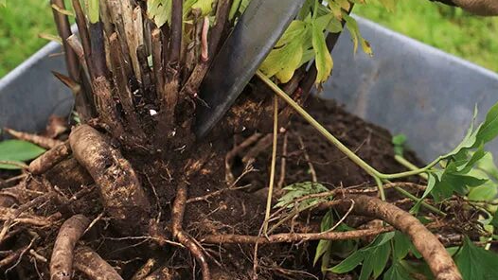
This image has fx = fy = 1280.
Q: What's the distance to the thick root at <113, 180> from the camera position?
[a] 4.0 ft [b] 5.8 ft
A: a
